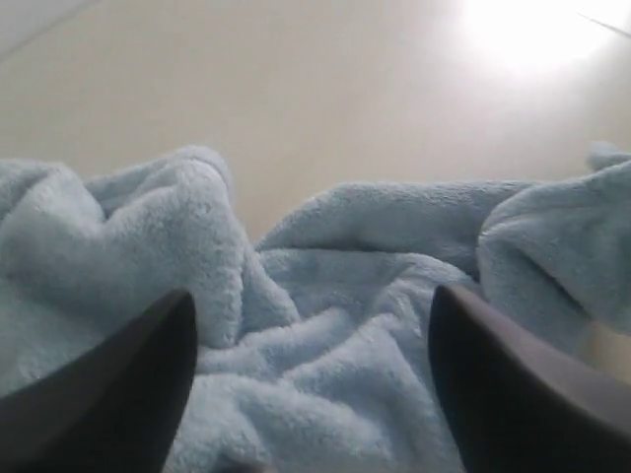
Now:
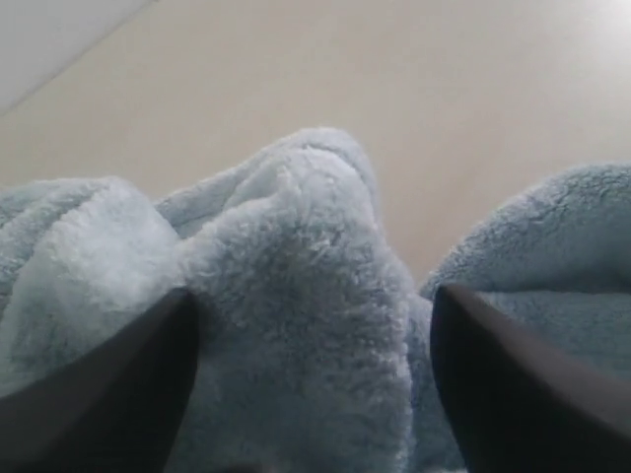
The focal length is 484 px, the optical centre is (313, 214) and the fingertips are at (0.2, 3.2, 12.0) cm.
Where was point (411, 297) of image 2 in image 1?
[245, 244]
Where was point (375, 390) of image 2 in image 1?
[225, 288]
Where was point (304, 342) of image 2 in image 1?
[188, 266]
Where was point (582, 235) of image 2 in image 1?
[338, 219]
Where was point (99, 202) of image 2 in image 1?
[55, 180]
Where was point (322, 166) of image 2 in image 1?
[202, 171]
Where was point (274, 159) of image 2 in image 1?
[173, 164]
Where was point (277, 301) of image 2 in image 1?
[174, 242]
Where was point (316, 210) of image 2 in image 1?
[198, 194]
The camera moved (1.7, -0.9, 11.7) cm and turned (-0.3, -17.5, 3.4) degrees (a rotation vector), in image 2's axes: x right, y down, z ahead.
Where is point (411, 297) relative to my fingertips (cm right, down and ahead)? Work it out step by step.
In image 1: (245, 244)
Lens distortion: small
Corrected for the turn = (245, 244) rotated by (0.3, 17.5, -3.4) degrees = (396, 241)
Parallax in y = 241 − 297 = -56 px
Pixels from centre = 241 − 214 = 27 px
Depth = (focal length × move down − pixels from centre × move ahead) ÷ parallax = (484 × (-0.9) − 27 × 11.7) ÷ (-56) = (-435.6 − 315.9) ÷ (-56) = -751.5 ÷ (-56) = 13.4 cm
Right of the camera = (x − centre x) × depth ÷ focal length = (411 − 313) × 13.4 ÷ 484 = 2.7 cm
Down from the camera = (y − centre y) × depth ÷ focal length = (297 − 214) × 13.4 ÷ 484 = 2.3 cm
From the fingertips = (right, down, depth) − fingertips = (2.7, 2.3, 13.4) − (0.2, 3.2, 12.0) = (2.5, -0.9, 1.4) cm
Between the fingers? no
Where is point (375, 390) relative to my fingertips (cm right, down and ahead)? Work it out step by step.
In image 1: (225, 288)
Lens distortion: small
Corrected for the turn = (225, 288) rotated by (0.3, 17.5, -3.4) degrees = (378, 286)
Parallax in y = 286 − 390 = -104 px
Pixels from centre = 286 − 214 = 72 px
Depth = (focal length × move down − pixels from centre × move ahead) ÷ parallax = (484 × (-0.9) − 72 × 11.7) ÷ (-104) = (-435.6 − 842.4) ÷ (-104) = -1278 ÷ (-104) = 12.3 cm
Right of the camera = (x − centre x) × depth ÷ focal length = (375 − 313) × 12.3 ÷ 484 = 1.6 cm
Down from the camera = (y − centre y) × depth ÷ focal length = (390 − 214) × 12.3 ÷ 484 = 4.5 cm
From the fingertips = (right, down, depth) − fingertips = (1.6, 4.5, 12.3) − (0.2, 3.2, 12.0) = (1.4, 1.3, 0.3) cm
Between the fingers? maybe
